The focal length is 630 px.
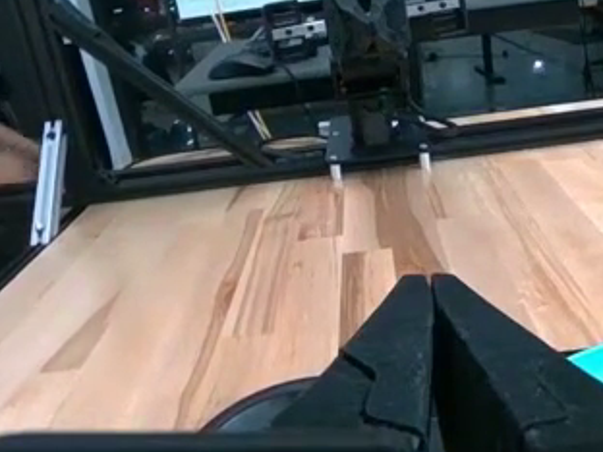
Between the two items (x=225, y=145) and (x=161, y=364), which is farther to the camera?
(x=225, y=145)

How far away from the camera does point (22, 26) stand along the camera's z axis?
713mm

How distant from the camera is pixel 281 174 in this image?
76.6cm

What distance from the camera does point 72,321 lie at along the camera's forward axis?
527mm

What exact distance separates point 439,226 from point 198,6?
2.950 metres

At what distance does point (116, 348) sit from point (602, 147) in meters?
0.552

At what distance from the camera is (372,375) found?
0.226 ft

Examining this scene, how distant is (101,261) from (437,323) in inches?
22.92

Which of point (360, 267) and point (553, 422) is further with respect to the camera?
point (360, 267)

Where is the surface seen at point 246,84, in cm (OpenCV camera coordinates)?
(-9.2, -24.7, 109.6)

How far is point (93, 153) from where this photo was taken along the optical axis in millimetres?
784

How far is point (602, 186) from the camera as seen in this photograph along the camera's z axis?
0.592 meters

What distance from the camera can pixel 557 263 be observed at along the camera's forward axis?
1.550 ft

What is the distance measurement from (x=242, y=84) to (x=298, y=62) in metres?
0.128

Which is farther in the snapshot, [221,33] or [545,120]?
[221,33]

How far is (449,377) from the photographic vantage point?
0.086m

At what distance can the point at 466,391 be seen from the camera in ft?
0.254

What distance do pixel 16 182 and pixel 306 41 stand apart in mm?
593

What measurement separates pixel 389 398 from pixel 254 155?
711 millimetres

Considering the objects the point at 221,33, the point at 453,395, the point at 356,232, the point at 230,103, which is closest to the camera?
the point at 453,395

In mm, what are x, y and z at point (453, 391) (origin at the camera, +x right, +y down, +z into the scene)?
(21, 22, 84)

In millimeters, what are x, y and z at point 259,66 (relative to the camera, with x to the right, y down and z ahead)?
(-69, -280, 1101)

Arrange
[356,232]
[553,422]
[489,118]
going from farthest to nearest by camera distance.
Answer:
1. [489,118]
2. [356,232]
3. [553,422]
